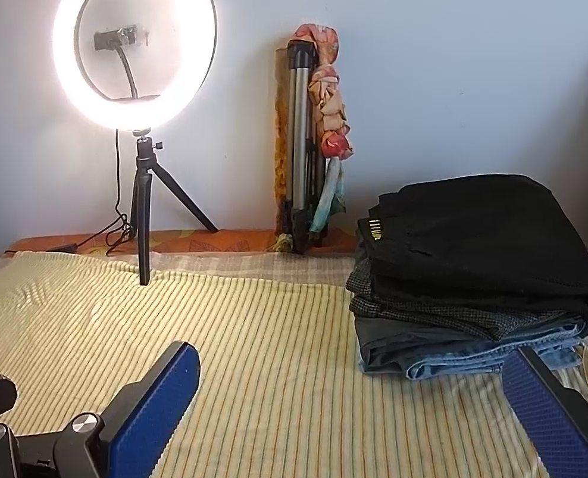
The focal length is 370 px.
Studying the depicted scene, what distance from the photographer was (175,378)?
0.094m

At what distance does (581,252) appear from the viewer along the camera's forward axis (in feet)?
0.928

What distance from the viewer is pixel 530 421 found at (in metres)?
0.074

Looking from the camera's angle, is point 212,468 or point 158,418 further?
point 212,468

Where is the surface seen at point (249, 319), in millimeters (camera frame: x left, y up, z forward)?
(54, -93, 416)

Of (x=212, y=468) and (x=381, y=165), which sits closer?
(x=212, y=468)

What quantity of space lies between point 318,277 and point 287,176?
15.2 cm

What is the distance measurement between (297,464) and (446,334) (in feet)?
0.566

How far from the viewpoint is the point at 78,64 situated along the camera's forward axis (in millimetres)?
419

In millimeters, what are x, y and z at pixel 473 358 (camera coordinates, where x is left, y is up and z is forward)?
(-171, -116, 308)

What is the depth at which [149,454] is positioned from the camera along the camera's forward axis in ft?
0.239

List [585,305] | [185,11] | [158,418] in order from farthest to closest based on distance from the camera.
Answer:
[185,11]
[585,305]
[158,418]

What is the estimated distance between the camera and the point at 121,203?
62.0cm

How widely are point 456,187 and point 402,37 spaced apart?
9.19 inches

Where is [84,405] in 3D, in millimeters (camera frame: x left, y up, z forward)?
(224, -167, 304)

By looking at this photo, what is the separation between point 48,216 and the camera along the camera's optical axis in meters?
0.645

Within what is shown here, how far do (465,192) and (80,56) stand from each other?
574 mm

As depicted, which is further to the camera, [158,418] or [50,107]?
[50,107]

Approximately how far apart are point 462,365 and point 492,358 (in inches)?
1.31

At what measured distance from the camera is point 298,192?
500 millimetres

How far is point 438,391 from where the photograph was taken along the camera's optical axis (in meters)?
0.305

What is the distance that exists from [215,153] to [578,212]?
0.690m

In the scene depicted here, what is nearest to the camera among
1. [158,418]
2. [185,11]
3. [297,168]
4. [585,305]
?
[158,418]
